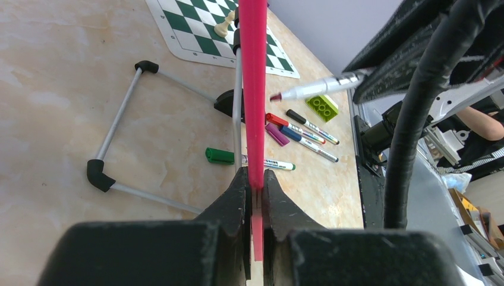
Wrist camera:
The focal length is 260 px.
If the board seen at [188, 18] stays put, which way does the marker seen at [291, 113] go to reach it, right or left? left
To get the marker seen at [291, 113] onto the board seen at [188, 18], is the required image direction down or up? up
